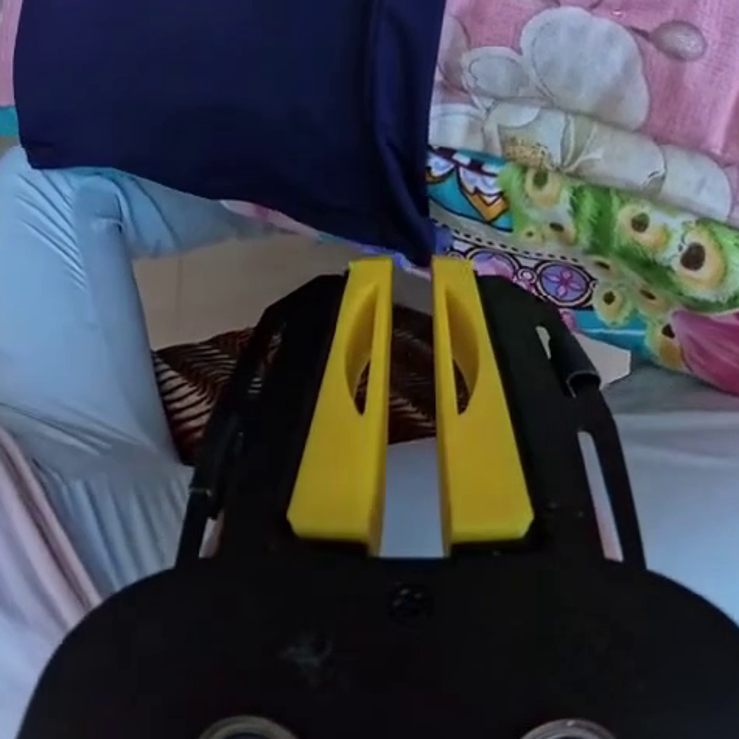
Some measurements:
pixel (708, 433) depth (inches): 7.3
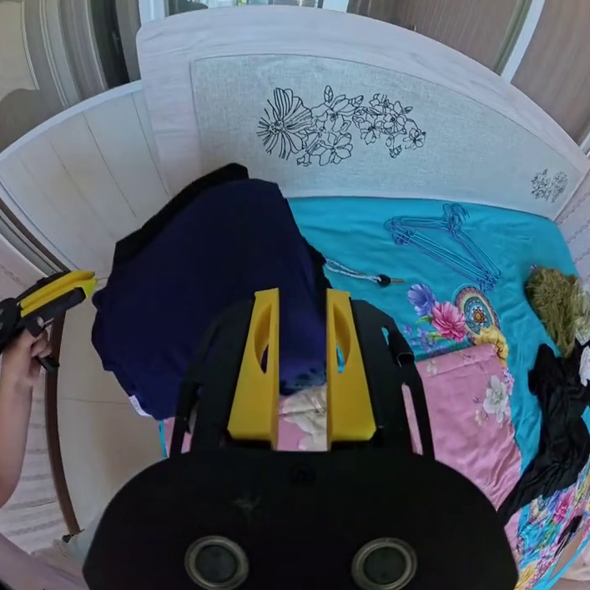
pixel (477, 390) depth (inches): 19.1
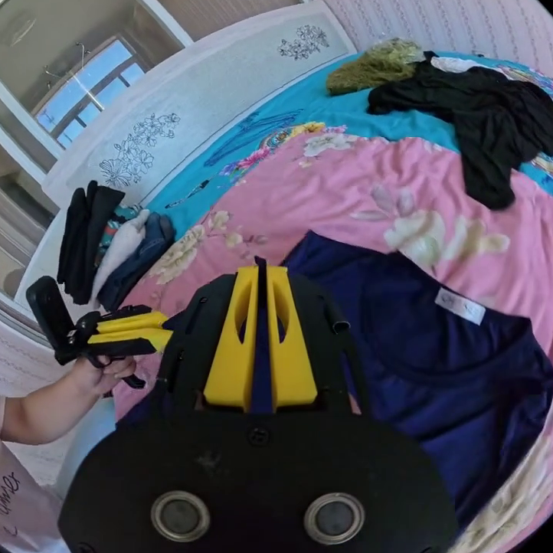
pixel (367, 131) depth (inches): 16.7
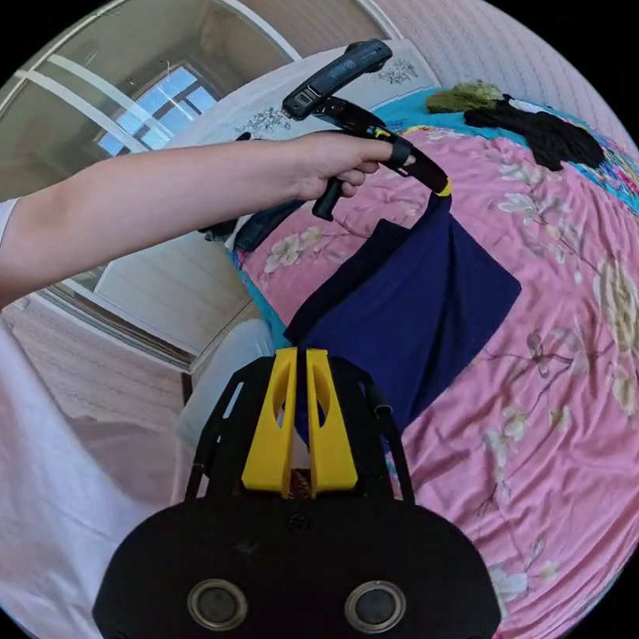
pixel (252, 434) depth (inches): 2.6
